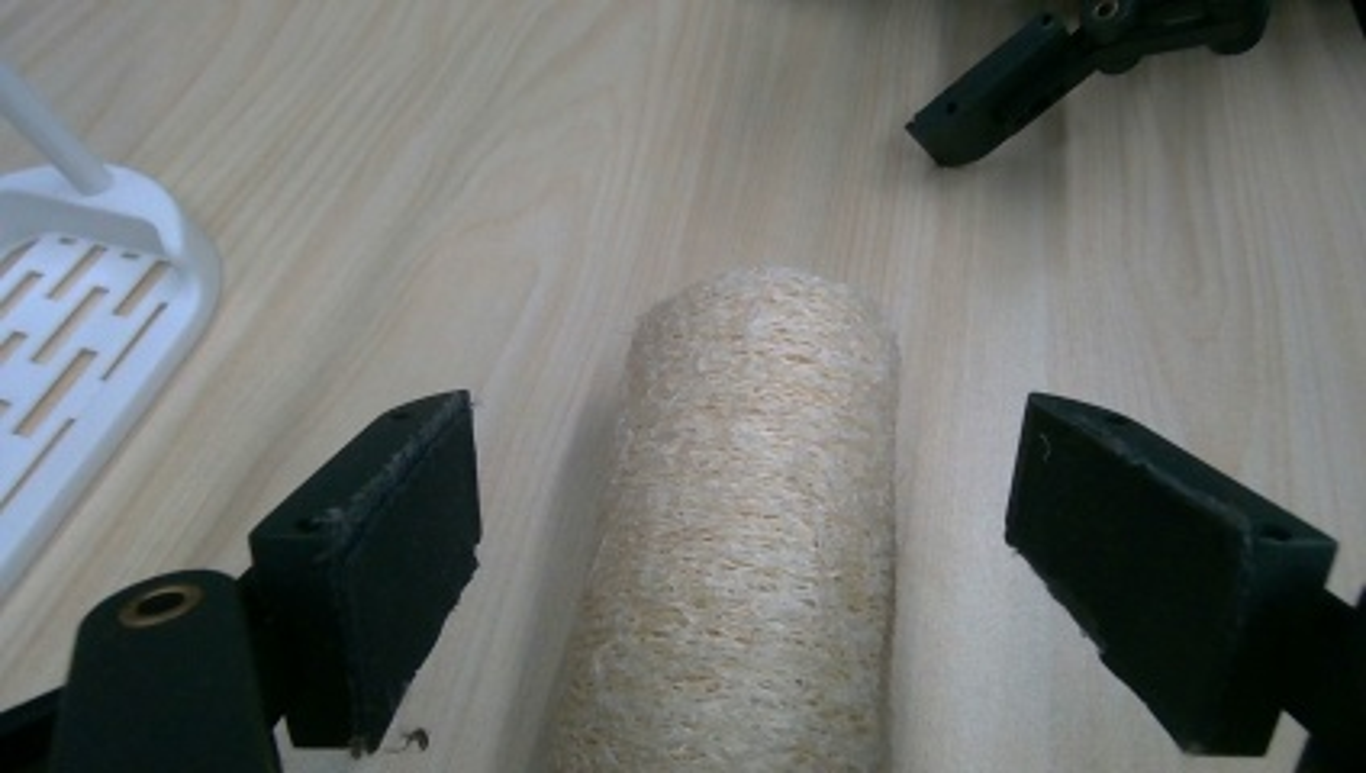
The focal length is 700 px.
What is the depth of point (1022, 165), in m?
0.197
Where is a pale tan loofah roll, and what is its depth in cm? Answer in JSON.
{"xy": [726, 645], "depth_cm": 8.5}
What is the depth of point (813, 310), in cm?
10.9
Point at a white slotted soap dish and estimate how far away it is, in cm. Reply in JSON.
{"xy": [111, 278], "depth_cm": 16.6}
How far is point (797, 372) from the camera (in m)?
0.104
